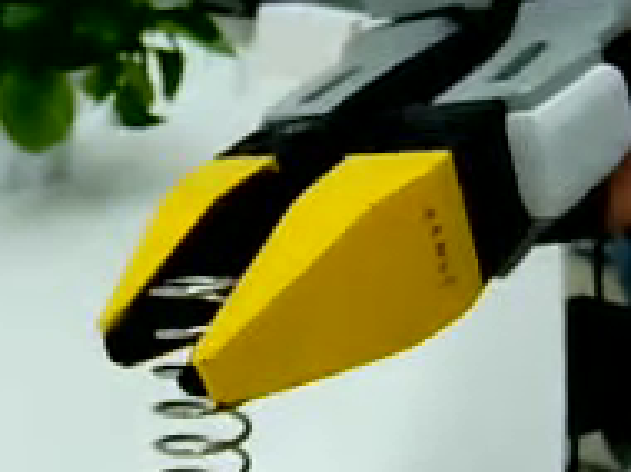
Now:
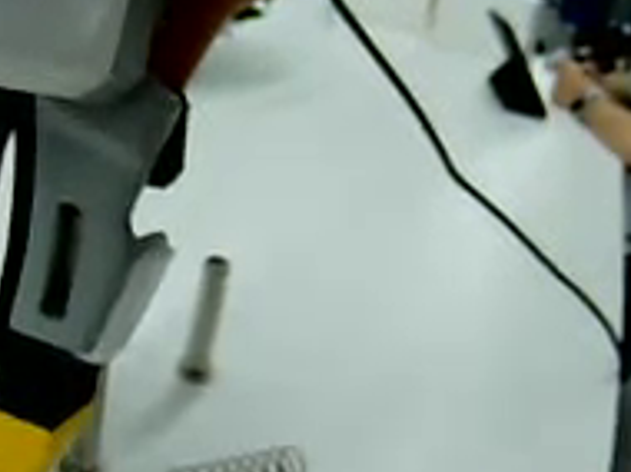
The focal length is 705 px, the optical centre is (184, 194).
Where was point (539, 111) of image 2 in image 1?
hidden
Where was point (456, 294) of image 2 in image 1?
[386, 451]
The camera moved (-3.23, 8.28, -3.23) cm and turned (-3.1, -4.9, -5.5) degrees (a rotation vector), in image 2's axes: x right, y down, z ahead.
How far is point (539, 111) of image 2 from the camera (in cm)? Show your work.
Match in image 1: hidden, so can't triangulate
Depth by eye ≈ 93.8 cm
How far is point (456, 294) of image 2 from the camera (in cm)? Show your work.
Match in image 1: (386, 451)
Lens distortion: too large to triangulate
Depth by eye ≈ 42.1 cm
